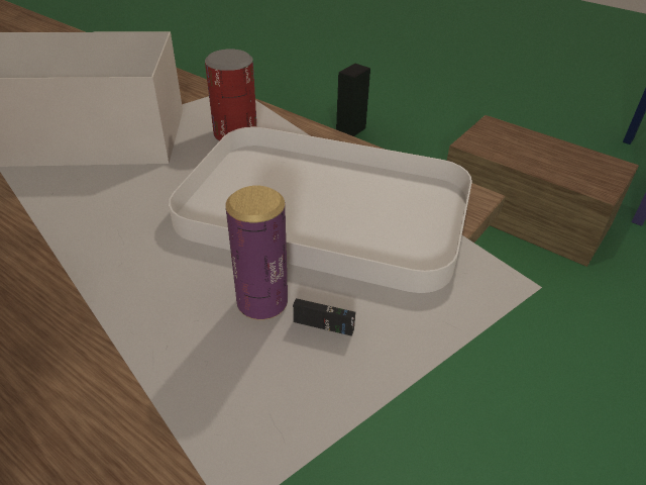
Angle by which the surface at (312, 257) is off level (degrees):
90
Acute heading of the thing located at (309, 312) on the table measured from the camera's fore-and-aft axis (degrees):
75
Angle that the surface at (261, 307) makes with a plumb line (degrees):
0
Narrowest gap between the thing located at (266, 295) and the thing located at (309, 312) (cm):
1.3
